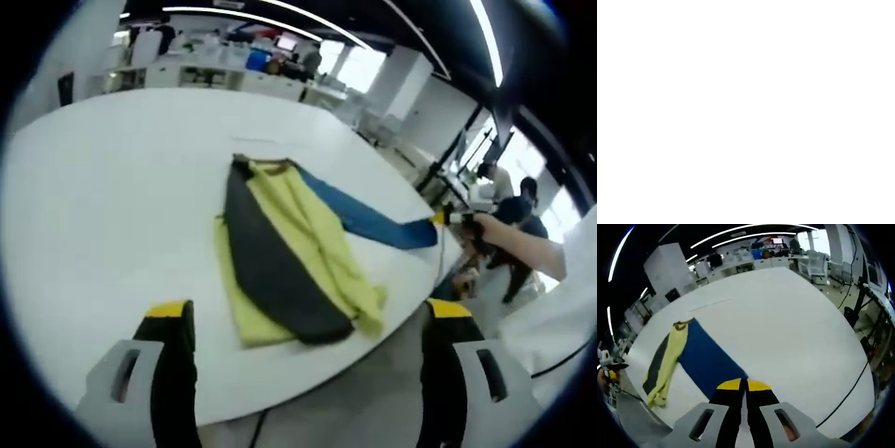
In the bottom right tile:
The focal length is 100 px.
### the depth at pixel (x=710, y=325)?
Approximately 35.7 cm.

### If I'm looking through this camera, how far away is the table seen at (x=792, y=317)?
The camera is 26.8 cm from the table seen at (x=792, y=317).

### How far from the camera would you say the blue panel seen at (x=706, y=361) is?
23.9 cm or so.

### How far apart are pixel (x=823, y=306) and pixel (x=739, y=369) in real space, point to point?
Around 35.4 cm.

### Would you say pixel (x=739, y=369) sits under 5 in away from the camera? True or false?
false

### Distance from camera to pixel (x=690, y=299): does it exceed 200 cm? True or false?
false

